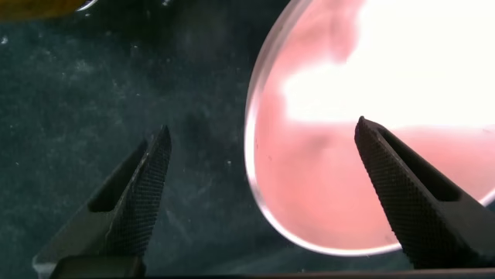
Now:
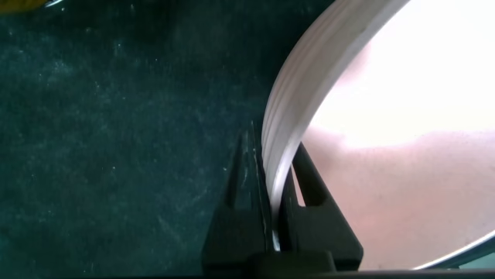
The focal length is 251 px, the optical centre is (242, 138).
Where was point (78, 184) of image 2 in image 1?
[92, 176]
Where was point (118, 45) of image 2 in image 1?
[134, 46]
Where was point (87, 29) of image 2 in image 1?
[108, 32]
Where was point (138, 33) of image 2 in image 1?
[153, 36]
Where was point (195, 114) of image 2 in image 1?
[202, 109]
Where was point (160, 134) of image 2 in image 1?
[170, 128]
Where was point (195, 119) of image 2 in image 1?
[202, 115]
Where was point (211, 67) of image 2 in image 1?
[217, 67]
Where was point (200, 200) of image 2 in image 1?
[205, 192]
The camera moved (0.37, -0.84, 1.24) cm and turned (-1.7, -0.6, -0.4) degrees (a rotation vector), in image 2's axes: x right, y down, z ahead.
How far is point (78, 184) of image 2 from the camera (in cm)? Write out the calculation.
In image 1: (92, 176)
Lens distortion: small
Corrected for the turn = (92, 176) rotated by (1.7, 0.6, 0.4) degrees = (96, 167)
Parallax in x = 96 - 78 = 18 px
Pixels from centre = 96 - 242 = -146 px
Depth = (focal length * move right - pixels from centre * move ahead) / parallax = (251 * 0.37 - (-146) * 1.24) / 18 = (92.87 - (-181.04)) / 18 = 273.91 / 18 = 15.2 cm
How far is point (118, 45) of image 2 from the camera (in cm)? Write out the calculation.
In image 1: (134, 46)
Lens distortion: small
Corrected for the turn = (134, 46) rotated by (1.7, 0.6, 0.4) degrees = (137, 37)
Parallax in x = 137 - 118 = 19 px
Pixels from centre = 137 - 242 = -105 px
Depth = (focal length * move right - pixels from centre * move ahead) / parallax = (251 * 0.37 - (-105) * 1.24) / 19 = (92.87 - (-130.2)) / 19 = 223.07 / 19 = 11.7 cm
